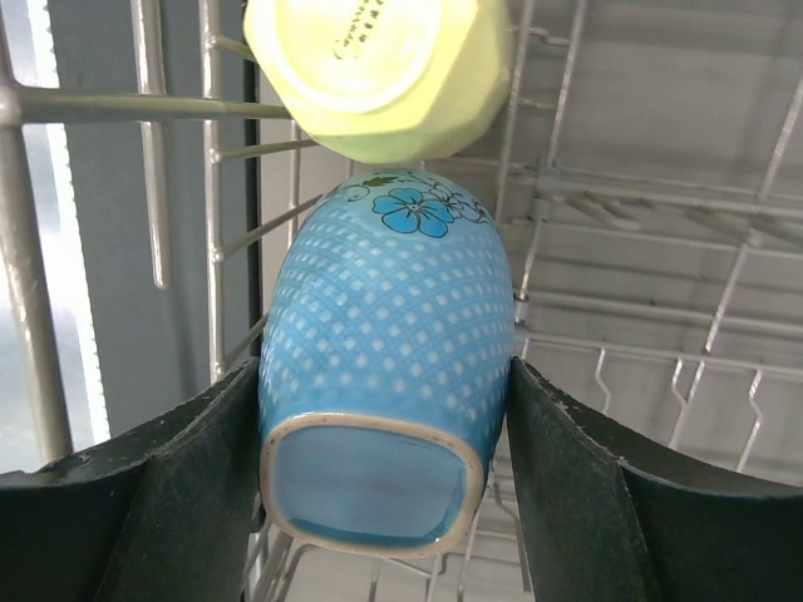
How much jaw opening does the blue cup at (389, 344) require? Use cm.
Just about 6.2 centimetres.
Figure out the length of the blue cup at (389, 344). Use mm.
Estimated 116 millimetres.
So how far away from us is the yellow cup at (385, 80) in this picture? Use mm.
128 millimetres, roughly.
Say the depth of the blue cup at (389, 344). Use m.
Looks like 0.108 metres.
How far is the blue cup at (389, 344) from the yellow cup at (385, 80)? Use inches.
About 2.8 inches, straight-line.
